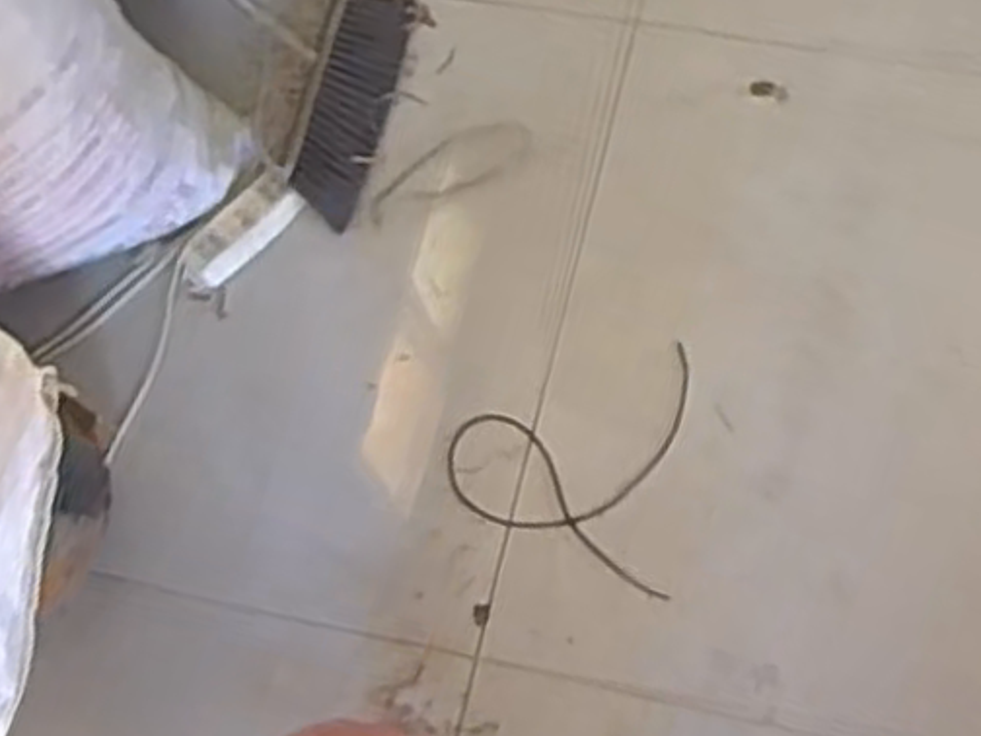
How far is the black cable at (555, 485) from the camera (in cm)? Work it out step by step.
Edge pixels: (450, 493), (686, 346)
True size ≈ 31.1 cm
Size in pixels = √((686 - 450)² + (493 - 346)²) = 278 px
Focal length ≈ 1260 px
Depth = focal length · true size / size in pixels = 1260 · 31.1 / 278 = 141.0 cm
